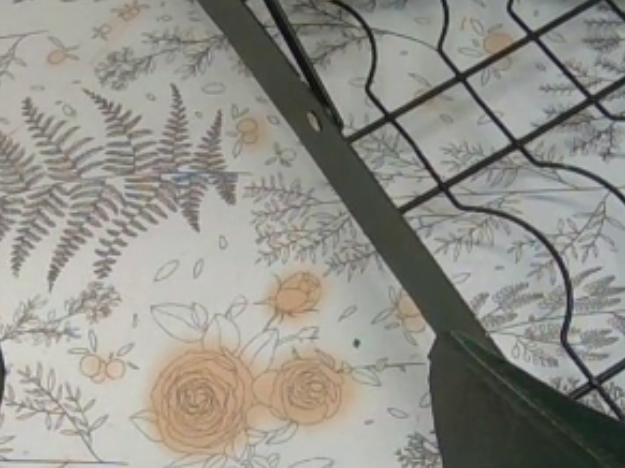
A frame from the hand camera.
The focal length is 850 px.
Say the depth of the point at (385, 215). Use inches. Roughly 11.1 inches from the viewpoint.
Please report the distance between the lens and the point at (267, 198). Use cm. It's 35.9 centimetres away.
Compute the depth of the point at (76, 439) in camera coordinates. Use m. 0.320 metres, roughly.
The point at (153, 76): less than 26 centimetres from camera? no
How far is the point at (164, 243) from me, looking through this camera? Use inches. Roughly 13.9 inches.
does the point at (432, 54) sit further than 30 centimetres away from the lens yes
